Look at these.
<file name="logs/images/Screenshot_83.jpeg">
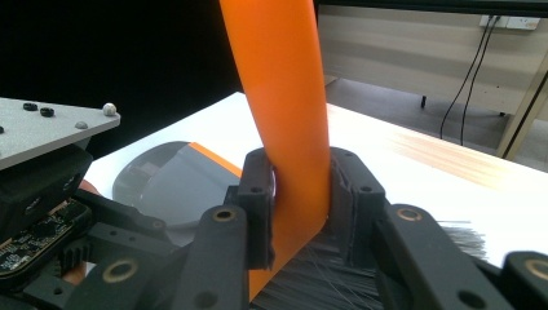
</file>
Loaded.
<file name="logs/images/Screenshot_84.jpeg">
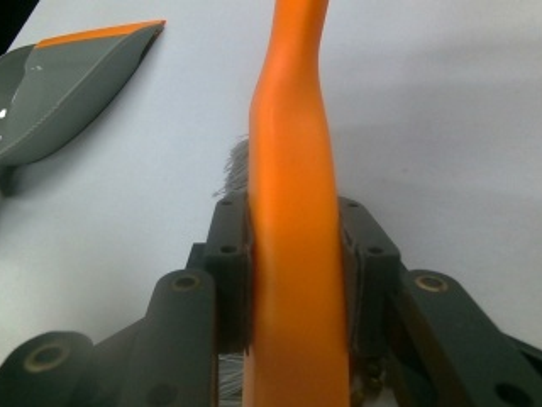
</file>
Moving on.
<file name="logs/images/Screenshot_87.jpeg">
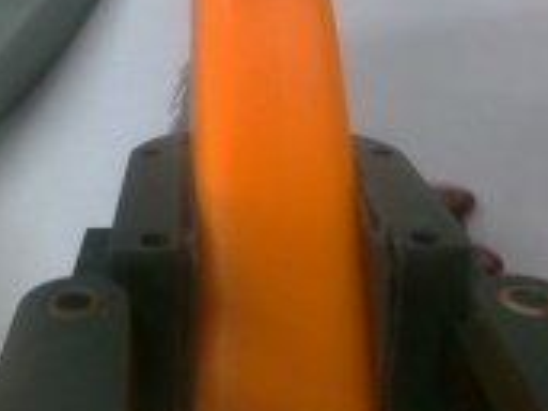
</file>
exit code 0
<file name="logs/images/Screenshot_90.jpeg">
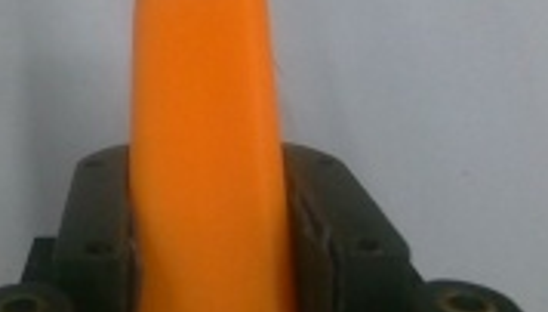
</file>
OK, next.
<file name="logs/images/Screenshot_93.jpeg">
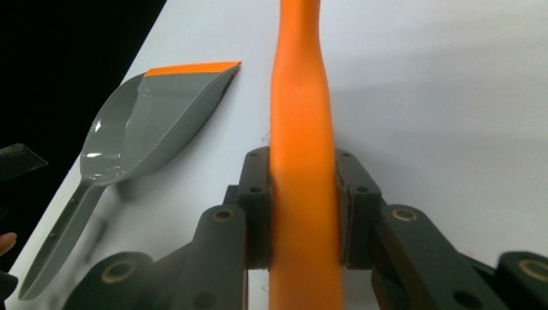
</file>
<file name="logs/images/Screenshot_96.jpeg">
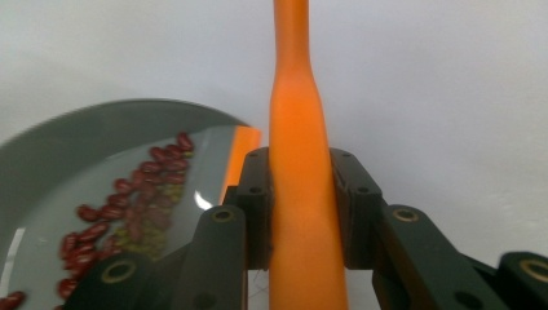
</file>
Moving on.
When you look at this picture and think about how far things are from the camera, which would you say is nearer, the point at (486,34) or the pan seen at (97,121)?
The pan seen at (97,121)

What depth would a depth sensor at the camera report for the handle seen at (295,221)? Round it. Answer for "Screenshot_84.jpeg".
3 in

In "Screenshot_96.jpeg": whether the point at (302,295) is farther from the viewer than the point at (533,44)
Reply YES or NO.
NO

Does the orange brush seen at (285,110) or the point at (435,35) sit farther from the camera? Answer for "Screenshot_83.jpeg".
The point at (435,35)

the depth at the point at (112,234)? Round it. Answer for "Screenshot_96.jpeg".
6 in

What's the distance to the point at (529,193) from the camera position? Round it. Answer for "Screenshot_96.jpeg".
6 in

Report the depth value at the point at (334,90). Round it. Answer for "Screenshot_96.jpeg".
8 in

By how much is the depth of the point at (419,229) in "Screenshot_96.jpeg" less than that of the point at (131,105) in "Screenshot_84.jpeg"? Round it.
7 in

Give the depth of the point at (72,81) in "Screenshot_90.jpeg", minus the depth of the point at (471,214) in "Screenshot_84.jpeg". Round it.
2 in

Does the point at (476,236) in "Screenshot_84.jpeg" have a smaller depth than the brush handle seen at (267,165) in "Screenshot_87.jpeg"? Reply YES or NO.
NO

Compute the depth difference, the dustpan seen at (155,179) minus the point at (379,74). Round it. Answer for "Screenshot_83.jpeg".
-44 in

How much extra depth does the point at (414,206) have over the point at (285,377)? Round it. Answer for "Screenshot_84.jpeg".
2 in

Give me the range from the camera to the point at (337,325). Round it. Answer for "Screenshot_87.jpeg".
3 in

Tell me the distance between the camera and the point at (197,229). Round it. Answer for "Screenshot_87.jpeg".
3 in

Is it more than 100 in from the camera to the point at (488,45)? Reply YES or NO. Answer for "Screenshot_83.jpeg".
NO

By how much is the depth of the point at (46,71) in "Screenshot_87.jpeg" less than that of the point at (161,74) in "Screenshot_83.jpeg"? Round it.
22 in

